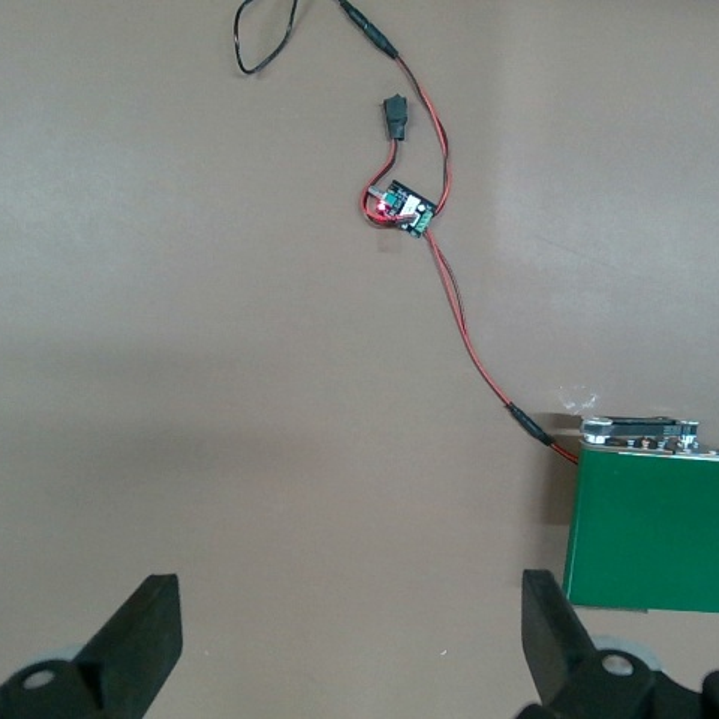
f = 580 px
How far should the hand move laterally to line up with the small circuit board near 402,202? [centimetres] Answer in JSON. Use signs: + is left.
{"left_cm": -2.0}

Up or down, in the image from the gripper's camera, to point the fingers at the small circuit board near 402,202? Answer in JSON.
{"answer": "up"}

